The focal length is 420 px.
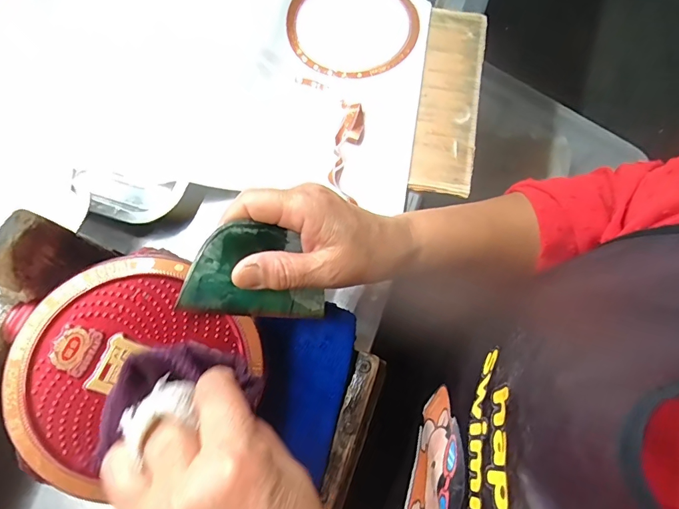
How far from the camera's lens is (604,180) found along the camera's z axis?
0.34m

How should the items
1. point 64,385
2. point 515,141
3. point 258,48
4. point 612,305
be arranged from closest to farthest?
point 612,305, point 64,385, point 258,48, point 515,141

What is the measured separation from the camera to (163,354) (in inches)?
8.97

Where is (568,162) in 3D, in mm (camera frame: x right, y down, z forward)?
(565, -228, 1030)

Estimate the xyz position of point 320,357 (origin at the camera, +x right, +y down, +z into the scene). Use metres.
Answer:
(-0.013, 0.073, 0.296)

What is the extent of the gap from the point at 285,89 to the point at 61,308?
1.006ft

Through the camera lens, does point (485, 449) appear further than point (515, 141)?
No

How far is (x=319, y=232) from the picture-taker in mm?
251

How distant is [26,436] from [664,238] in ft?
1.13

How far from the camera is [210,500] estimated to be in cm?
16.1

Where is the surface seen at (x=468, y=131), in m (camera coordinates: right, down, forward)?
(0.127, -0.121, 0.412)

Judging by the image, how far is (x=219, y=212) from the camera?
1.376 feet

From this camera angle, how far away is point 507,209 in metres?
0.32

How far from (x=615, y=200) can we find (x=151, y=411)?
0.34 meters

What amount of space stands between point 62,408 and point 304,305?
0.477ft

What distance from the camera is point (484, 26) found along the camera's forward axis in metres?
0.46

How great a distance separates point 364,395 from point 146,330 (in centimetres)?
15.1

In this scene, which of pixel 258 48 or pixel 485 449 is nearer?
pixel 485 449

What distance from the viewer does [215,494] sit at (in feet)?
0.53

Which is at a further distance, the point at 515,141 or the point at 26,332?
the point at 515,141

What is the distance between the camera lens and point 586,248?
1.002 feet

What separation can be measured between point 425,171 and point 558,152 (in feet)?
2.58

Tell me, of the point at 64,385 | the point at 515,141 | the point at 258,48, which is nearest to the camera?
the point at 64,385
